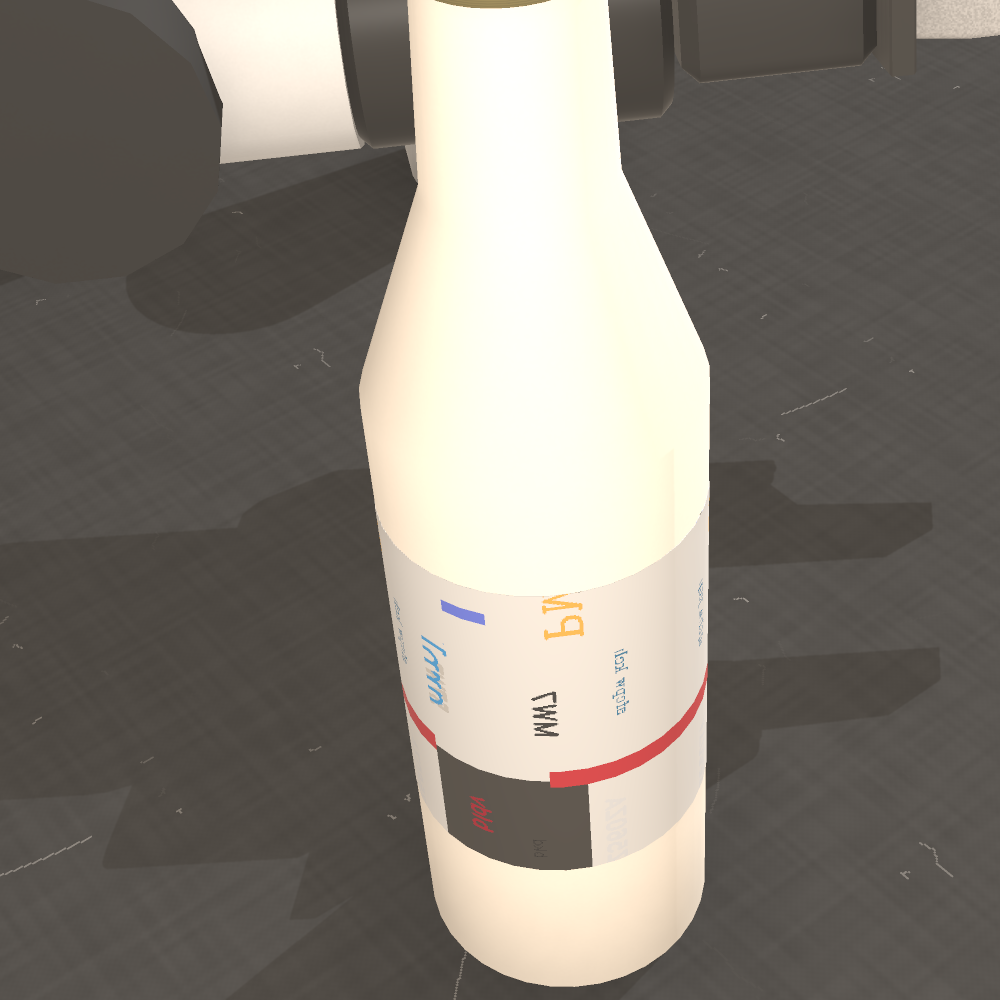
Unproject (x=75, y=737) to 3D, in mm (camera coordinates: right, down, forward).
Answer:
(-103, 57, 445)

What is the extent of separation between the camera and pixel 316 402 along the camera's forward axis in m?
0.536

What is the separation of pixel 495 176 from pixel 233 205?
36.3 centimetres

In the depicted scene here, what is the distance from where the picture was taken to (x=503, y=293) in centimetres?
28.0

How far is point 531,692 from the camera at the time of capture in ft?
1.062

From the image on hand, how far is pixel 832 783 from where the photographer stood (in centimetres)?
41.9

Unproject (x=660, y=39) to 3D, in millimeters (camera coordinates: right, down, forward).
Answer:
(38, -109, 434)

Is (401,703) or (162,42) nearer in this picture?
(162,42)

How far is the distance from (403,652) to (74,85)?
167 millimetres

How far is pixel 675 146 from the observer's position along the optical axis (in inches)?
24.71

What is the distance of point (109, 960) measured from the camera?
39.7cm

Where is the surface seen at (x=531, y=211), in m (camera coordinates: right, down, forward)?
(0.005, -0.043, 0.274)

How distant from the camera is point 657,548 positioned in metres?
0.310

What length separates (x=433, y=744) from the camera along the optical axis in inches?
13.76

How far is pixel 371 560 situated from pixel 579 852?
0.489ft

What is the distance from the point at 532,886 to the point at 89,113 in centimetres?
20.4

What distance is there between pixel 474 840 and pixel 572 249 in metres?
0.133

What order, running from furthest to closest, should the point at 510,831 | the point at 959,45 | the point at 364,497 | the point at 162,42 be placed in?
the point at 959,45 > the point at 364,497 > the point at 162,42 > the point at 510,831

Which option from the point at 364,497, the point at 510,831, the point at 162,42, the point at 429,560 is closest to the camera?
the point at 429,560

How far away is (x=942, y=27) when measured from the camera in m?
0.426

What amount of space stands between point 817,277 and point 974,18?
0.490ft

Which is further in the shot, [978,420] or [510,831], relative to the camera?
[978,420]

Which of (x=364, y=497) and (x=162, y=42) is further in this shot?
(x=364, y=497)
